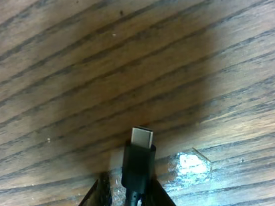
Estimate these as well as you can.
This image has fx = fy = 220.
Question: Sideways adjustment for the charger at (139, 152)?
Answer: 0.3cm to the right

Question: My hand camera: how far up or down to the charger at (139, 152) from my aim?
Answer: 2.2cm up

